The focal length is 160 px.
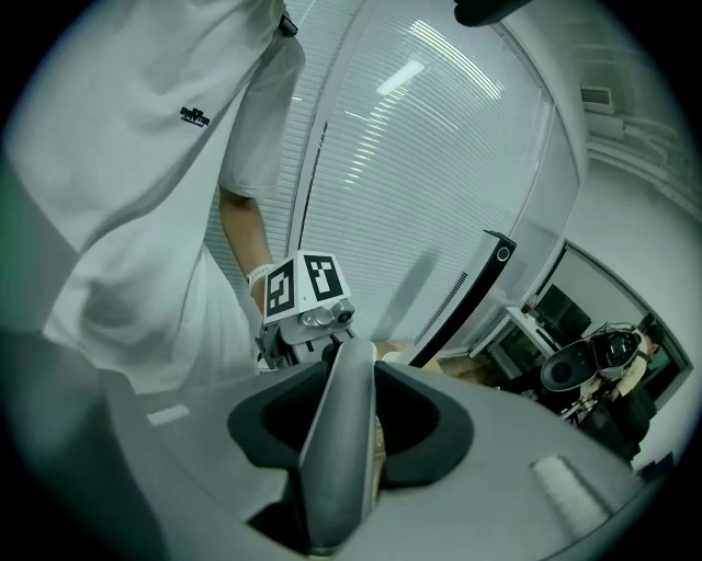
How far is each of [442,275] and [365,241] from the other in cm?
53.4

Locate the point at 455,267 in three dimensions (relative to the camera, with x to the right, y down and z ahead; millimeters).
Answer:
(621, -82, 871)

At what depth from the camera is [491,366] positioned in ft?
5.456

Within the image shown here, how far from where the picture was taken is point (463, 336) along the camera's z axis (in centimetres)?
152.6

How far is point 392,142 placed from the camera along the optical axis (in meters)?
0.462

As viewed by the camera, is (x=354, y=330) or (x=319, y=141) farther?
(x=354, y=330)

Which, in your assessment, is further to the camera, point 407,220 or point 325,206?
point 407,220

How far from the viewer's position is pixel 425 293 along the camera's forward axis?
934 mm

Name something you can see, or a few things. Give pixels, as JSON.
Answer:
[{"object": "grey shaft", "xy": [343, 438]}]

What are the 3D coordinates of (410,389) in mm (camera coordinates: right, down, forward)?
(31, 54, 73)

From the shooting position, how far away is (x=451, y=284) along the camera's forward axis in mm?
944

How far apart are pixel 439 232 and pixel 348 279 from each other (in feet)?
1.589

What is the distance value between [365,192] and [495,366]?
8.684ft

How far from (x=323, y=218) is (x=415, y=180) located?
0.380 meters

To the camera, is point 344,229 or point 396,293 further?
point 396,293

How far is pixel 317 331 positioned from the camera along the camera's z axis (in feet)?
0.582

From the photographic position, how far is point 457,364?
62.59 inches

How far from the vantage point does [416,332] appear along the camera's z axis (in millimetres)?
1165
